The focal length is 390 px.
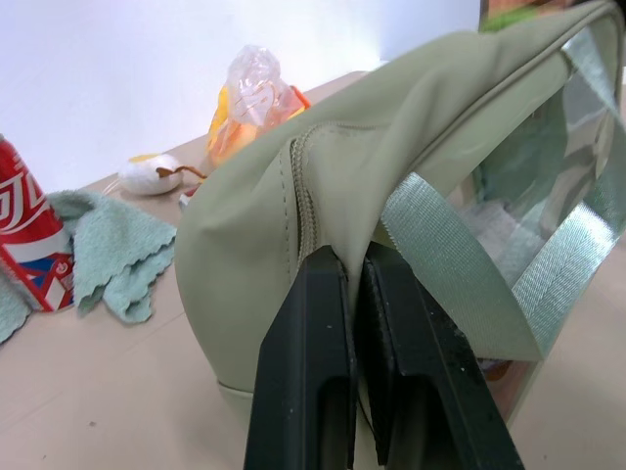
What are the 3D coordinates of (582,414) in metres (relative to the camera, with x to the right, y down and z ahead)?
(0.125, 0.084, 0.177)

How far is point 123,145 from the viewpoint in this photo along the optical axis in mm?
587

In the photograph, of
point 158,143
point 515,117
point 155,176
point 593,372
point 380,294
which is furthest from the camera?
point 158,143

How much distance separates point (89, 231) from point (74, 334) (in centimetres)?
8.6

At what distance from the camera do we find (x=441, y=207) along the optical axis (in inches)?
4.01

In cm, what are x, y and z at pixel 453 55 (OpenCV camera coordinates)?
(4.5, -5.7, 12.3)

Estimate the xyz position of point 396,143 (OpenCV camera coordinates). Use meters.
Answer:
(0.022, -0.024, 0.100)

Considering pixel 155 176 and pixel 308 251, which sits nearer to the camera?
pixel 308 251

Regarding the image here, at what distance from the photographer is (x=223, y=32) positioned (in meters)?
0.630

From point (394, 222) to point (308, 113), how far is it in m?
0.053

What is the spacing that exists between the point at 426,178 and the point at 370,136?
0.066ft

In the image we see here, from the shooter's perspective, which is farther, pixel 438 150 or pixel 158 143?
pixel 158 143

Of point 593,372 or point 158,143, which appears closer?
point 593,372

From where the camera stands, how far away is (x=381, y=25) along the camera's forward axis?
0.846m

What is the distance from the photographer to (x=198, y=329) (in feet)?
0.413

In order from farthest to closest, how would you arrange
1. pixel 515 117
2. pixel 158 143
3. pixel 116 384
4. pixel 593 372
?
pixel 158 143 → pixel 116 384 → pixel 593 372 → pixel 515 117

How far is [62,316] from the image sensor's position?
319mm

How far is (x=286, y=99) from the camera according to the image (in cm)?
35.7

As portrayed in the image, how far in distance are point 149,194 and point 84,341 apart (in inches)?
8.60

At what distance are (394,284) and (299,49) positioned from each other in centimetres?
75.8

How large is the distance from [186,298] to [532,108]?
0.420 ft

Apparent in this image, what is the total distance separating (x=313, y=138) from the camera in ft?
0.358

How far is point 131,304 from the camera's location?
1.006 feet
